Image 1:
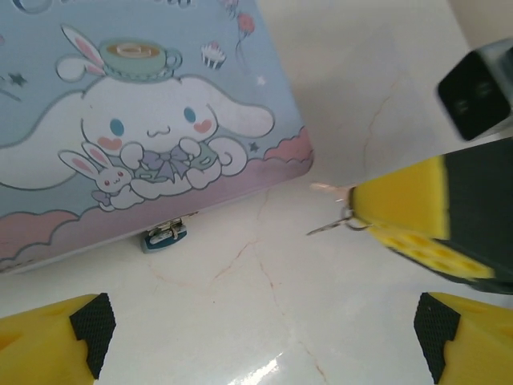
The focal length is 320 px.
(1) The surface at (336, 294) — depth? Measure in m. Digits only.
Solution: 0.259
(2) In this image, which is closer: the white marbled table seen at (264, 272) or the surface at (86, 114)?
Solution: surface at (86, 114)
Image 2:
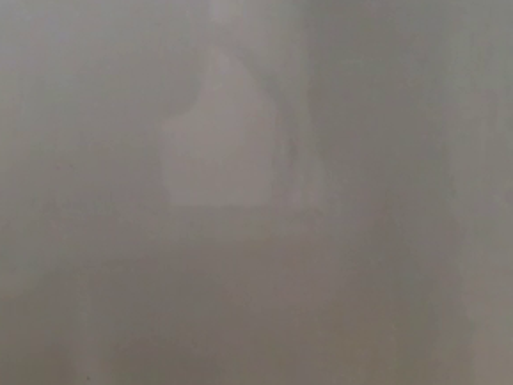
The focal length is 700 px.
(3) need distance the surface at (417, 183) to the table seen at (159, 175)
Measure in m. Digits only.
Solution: 0.030
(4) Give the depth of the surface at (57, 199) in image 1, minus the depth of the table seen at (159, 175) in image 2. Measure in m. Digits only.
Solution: 0.047
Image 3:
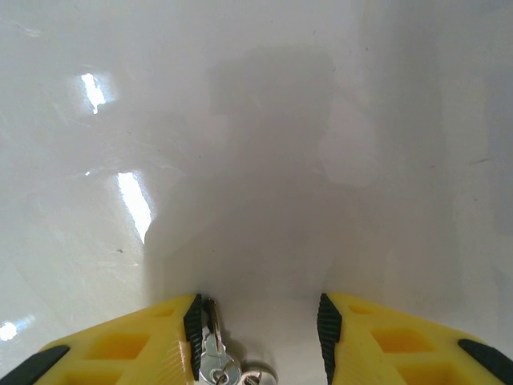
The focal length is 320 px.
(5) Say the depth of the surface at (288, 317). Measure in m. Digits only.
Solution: 0.088
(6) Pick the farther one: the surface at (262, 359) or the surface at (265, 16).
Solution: surface at (262, 359)
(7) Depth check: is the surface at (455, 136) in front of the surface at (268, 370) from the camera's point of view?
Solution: yes
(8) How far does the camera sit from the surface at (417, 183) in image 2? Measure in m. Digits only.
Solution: 0.085
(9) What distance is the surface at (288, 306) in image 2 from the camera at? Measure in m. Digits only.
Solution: 0.084
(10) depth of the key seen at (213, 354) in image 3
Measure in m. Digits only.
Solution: 0.093
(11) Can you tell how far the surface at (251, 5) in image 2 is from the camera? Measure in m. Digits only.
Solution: 0.075
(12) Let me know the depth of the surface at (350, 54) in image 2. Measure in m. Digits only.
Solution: 0.079
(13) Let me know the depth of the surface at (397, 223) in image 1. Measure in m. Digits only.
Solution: 0.131
